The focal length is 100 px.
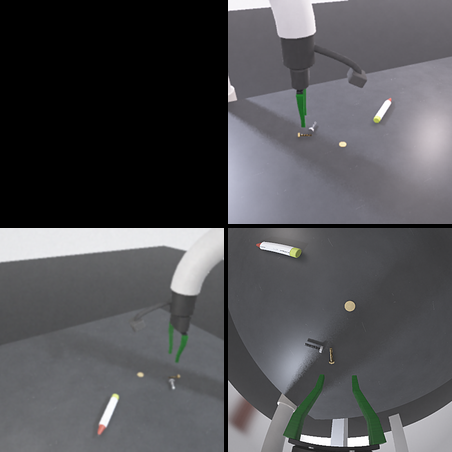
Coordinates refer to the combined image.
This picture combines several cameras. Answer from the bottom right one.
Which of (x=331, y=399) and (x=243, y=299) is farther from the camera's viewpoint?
(x=331, y=399)

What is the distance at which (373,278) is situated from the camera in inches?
5.74

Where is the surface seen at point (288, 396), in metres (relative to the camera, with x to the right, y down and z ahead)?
(-0.203, 0.219, 0.323)

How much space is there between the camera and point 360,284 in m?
0.153

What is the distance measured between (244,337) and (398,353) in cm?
43.0

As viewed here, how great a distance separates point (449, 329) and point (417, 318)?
140 millimetres

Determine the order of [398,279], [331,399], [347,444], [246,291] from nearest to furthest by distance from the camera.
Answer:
[398,279]
[246,291]
[331,399]
[347,444]

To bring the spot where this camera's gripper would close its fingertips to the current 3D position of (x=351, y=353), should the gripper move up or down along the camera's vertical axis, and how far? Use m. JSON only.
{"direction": "up", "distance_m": 0.029}

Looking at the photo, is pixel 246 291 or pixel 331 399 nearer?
pixel 246 291

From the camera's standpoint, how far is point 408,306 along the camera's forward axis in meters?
0.159

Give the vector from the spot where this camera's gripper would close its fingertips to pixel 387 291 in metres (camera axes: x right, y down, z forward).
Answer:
(0.085, -0.142, 0.001)

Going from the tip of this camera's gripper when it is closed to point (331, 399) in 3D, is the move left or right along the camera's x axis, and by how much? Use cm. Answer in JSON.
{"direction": "left", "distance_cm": 2.7}

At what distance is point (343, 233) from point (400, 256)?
10.8cm

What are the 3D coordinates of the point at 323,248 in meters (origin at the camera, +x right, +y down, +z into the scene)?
(-0.031, -0.156, 0.126)

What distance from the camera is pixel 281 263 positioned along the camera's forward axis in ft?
0.449

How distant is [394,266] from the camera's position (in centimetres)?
13.0

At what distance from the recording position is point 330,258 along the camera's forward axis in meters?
0.134

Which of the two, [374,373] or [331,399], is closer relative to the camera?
[374,373]

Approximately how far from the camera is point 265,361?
24.9 centimetres

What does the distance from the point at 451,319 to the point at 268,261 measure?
461mm

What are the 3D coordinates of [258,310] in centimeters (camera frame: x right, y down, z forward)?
(-19.2, -6.8, 18.2)

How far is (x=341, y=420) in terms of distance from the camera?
4.115ft

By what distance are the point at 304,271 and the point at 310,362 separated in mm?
194

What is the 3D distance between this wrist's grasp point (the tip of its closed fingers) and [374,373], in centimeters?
12.4

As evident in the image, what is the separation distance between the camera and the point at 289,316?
0.609 feet

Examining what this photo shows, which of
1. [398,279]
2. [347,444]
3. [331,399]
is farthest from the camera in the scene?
[347,444]

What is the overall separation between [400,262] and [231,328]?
190.2 centimetres
